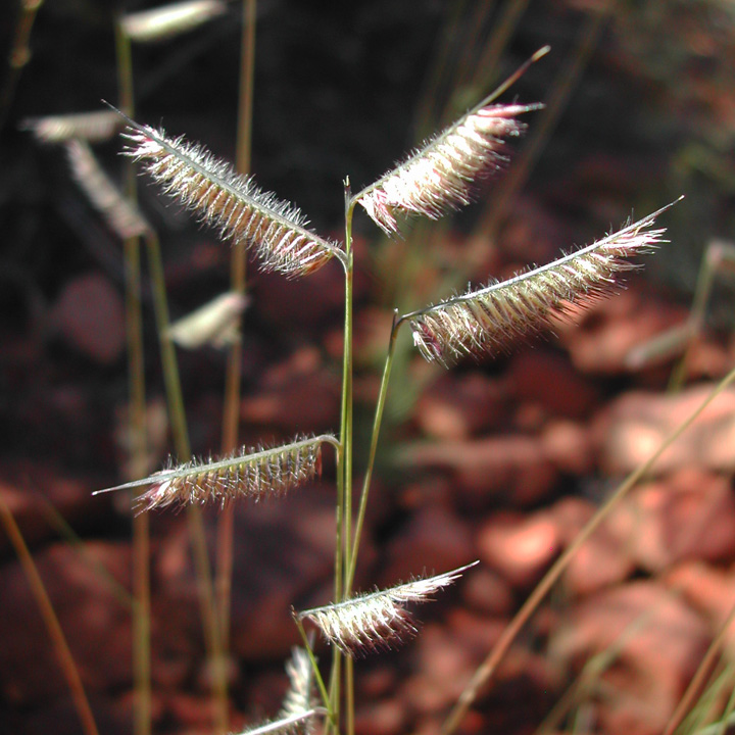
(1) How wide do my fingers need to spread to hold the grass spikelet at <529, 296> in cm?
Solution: 0.7 cm
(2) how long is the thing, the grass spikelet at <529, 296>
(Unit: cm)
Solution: 3.5 cm
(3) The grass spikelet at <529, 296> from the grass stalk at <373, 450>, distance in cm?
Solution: 3.1 cm
